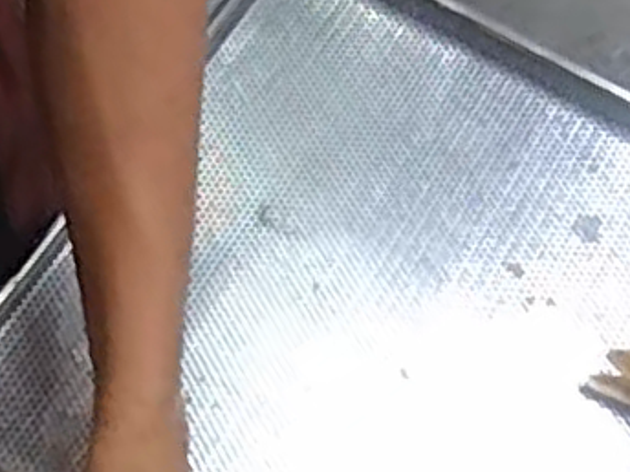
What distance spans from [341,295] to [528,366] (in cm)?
11.6

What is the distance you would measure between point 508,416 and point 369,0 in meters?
0.284

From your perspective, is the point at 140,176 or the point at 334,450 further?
the point at 334,450

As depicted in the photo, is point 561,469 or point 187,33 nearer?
point 187,33

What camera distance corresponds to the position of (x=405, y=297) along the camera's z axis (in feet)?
2.149

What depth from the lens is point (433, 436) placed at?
2.014 ft

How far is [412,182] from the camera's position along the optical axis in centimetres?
68.7

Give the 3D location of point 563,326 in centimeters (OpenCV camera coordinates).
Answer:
(14.6, 5.4, 65.8)

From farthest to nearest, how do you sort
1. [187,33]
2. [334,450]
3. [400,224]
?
1. [400,224]
2. [334,450]
3. [187,33]

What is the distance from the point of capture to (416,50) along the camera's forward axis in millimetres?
714

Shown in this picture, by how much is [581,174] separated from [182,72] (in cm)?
34.2

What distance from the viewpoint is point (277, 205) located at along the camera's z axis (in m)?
0.661

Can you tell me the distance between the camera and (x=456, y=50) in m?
0.721

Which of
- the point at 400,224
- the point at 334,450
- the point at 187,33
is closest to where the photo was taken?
the point at 187,33

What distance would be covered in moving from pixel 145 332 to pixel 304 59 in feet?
1.020

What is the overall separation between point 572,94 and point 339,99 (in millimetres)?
154

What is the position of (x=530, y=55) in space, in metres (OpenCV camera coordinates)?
(0.142, -0.120, 0.732)

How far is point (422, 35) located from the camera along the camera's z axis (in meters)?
0.719

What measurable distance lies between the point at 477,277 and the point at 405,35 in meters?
0.168

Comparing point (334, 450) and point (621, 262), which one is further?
point (621, 262)

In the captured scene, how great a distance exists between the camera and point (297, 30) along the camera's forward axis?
704 millimetres

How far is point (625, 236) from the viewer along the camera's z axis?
2.248 ft

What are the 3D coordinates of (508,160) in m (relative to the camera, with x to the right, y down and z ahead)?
(0.120, -0.048, 0.692)
